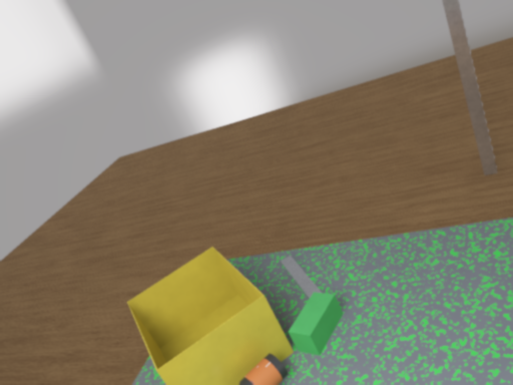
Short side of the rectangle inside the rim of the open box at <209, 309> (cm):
23.1
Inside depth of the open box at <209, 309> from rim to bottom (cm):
15.4
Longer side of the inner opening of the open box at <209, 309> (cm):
28.5
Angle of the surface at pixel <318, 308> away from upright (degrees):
90
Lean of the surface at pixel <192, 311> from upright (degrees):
0
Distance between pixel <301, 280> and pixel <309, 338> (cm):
24.1
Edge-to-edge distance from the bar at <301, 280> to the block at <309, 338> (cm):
2.9
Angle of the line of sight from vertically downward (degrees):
67
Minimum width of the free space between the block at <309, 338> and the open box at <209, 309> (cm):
1.0
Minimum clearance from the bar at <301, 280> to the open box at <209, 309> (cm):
10.5
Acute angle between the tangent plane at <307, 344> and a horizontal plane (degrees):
90
